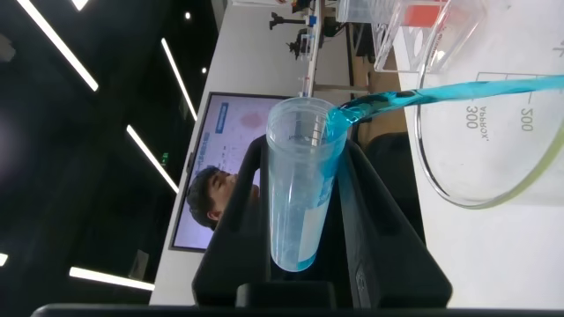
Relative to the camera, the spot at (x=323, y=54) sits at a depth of 14.0 ft.
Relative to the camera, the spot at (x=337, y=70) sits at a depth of 13.6 ft.
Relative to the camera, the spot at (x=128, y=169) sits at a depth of 14.1 ft.
